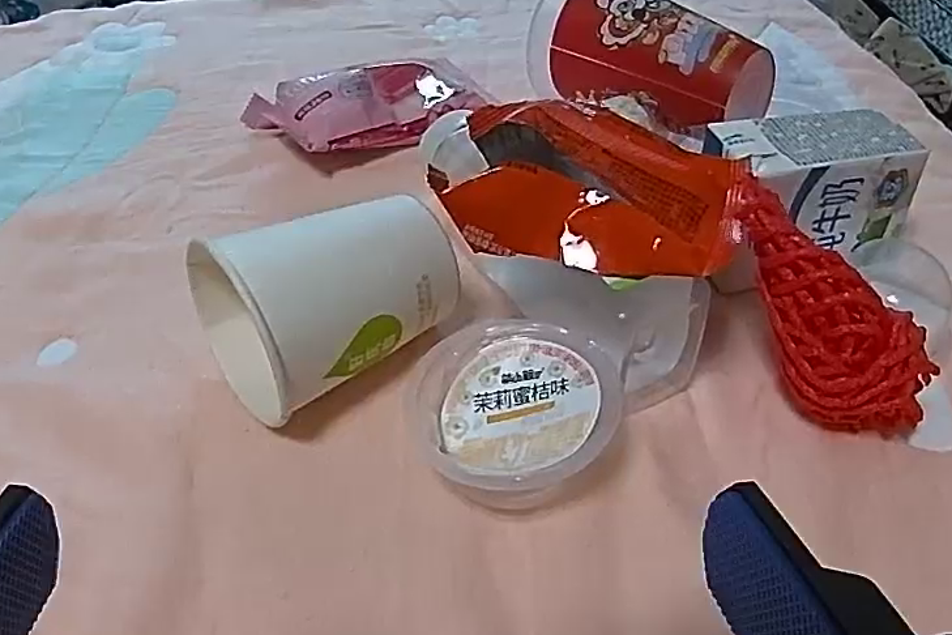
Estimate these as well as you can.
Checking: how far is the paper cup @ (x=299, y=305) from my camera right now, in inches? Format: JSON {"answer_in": 10.3}
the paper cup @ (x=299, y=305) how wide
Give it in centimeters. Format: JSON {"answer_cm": 5.9}
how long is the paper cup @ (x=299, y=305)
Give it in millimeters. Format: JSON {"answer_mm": 103}
